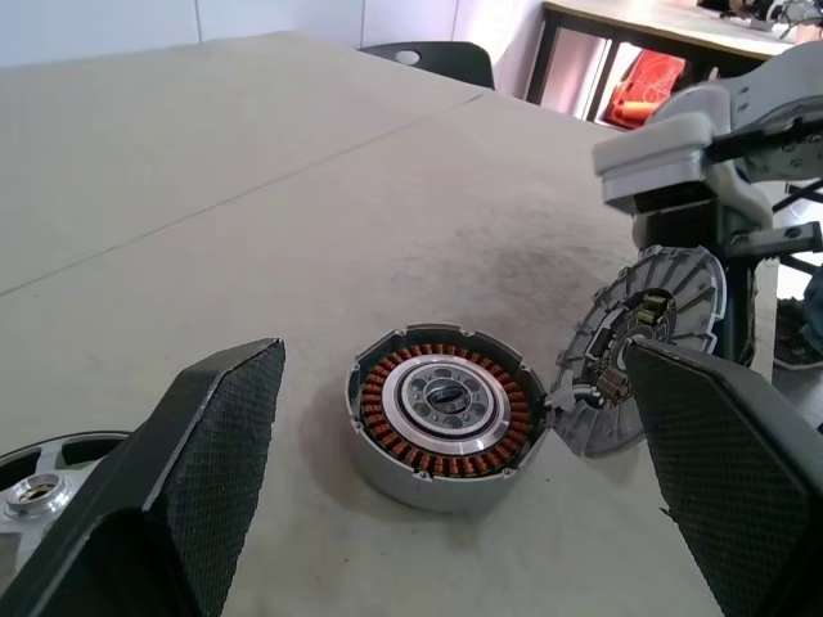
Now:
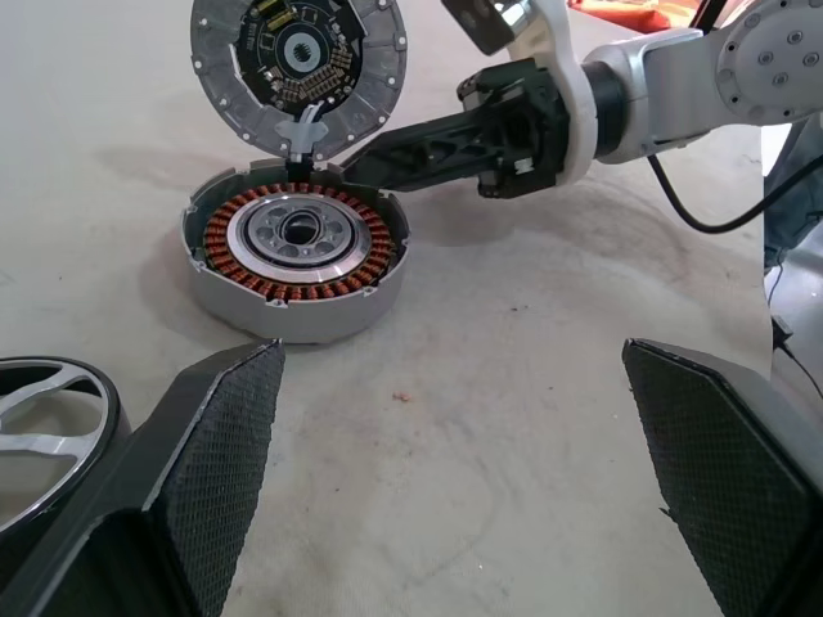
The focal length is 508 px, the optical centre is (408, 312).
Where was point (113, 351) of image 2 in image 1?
hidden
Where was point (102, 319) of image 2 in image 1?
hidden
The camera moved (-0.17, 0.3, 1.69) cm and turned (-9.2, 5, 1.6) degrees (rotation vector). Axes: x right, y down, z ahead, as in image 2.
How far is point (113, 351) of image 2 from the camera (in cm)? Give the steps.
Match in image 1: hidden, so can't triangulate
Estimated depth ~ 17.6 cm
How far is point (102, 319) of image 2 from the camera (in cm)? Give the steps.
Match in image 1: hidden, so can't triangulate
Estimated depth ~ 18.4 cm
